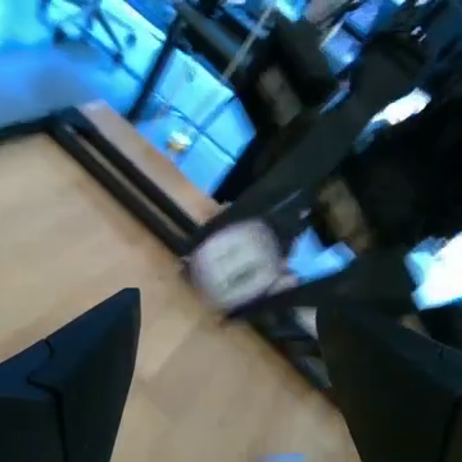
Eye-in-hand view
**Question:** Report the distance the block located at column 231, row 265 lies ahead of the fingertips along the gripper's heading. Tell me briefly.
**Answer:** 4.7 cm in the pointing direction.

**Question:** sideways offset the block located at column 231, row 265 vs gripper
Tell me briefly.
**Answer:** Maybe 0.6 cm to the right.

